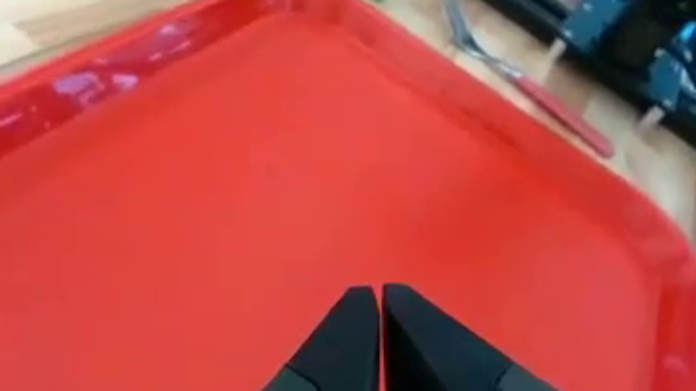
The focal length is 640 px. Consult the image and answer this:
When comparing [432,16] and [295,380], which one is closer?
[295,380]

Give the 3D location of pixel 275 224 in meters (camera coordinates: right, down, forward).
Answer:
(-0.036, 0.014, 0.312)

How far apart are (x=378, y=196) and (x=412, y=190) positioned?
0.089ft

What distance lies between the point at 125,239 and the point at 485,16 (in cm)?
44.0

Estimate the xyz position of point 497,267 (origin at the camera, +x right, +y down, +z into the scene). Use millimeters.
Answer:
(83, 40, 362)

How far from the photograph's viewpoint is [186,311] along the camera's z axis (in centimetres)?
25.8

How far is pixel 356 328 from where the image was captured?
86mm

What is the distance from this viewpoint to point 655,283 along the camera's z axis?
0.42 m

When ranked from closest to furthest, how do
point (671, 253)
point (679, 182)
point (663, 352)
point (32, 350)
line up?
point (32, 350), point (663, 352), point (671, 253), point (679, 182)

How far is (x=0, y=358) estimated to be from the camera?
0.21 m

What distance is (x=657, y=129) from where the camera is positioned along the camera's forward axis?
595 mm

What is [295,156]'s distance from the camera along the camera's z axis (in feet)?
1.15

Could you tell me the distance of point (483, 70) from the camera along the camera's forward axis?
52.6cm

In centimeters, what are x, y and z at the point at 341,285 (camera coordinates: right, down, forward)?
(-0.4, 4.3, 30.3)

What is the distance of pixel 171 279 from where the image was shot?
265 mm

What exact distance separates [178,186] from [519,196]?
0.23 m

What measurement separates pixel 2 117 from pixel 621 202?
1.263 feet

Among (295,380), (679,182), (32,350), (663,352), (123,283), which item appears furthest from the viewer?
(679,182)

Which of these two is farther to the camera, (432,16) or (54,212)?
(432,16)

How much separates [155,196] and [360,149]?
5.34 inches

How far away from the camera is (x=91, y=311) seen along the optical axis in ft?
0.79

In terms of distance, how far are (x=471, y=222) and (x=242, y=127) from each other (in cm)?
14.4

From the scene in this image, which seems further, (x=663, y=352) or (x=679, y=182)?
(x=679, y=182)
